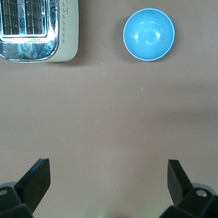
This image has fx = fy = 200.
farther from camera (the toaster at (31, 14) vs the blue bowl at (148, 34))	the blue bowl
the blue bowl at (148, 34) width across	139mm
